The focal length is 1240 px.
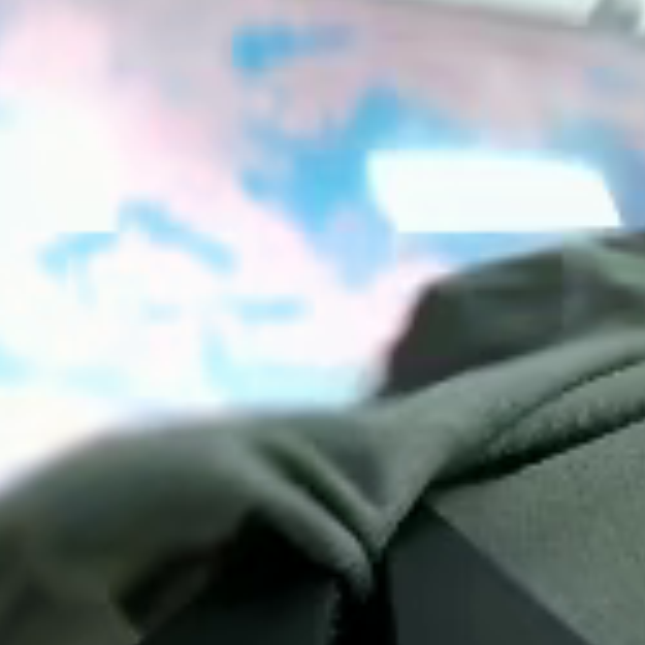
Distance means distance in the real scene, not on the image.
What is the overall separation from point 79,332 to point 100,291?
0.132ft

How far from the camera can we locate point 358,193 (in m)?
1.001

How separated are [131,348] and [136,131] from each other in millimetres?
213

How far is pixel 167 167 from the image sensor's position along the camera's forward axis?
92.4 centimetres

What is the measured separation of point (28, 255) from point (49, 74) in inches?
7.40

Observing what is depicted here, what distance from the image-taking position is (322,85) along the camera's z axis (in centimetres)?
107.9

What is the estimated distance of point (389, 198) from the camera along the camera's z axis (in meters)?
1.013

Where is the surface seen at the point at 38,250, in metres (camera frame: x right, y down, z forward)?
(-0.185, -0.047, 0.815)

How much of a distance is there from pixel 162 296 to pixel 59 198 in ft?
0.331

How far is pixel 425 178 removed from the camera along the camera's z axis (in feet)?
3.462

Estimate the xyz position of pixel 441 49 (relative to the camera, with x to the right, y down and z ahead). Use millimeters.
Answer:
(116, -267, 1208)

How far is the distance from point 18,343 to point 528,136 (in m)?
0.592

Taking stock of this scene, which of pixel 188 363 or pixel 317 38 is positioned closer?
pixel 188 363

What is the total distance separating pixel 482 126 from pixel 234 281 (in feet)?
1.238

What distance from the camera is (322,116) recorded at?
3.442 feet

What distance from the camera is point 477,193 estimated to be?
3.523ft

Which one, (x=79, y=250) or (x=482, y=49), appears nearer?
(x=79, y=250)

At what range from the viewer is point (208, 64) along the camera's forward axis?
102.9 centimetres

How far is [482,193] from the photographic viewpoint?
107.7 centimetres

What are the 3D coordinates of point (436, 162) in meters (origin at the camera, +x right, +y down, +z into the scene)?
(0.099, -0.139, 1.078)

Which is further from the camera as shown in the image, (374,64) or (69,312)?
(374,64)
